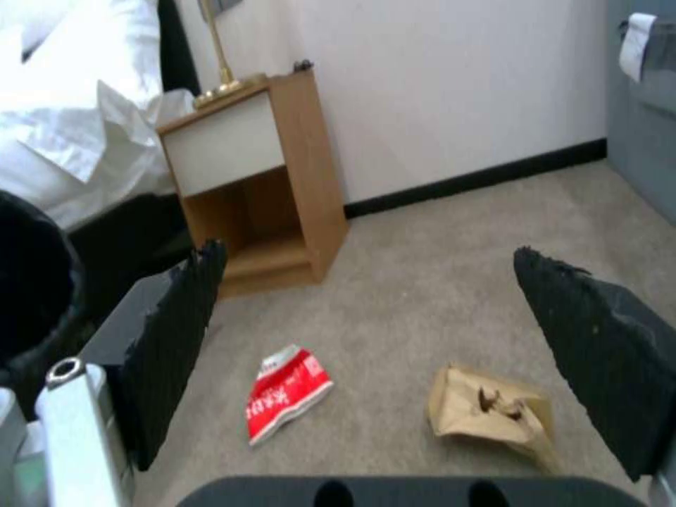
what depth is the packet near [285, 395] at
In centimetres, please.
Approx. 63.8 centimetres.
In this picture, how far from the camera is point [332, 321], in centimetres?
Approx. 82.8 centimetres.
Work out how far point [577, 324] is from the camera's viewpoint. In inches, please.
Approx. 3.6 inches.
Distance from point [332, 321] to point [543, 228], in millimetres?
Approx. 552 millimetres.
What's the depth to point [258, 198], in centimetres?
Approx. 129.3 centimetres.
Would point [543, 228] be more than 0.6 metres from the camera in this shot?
Yes.
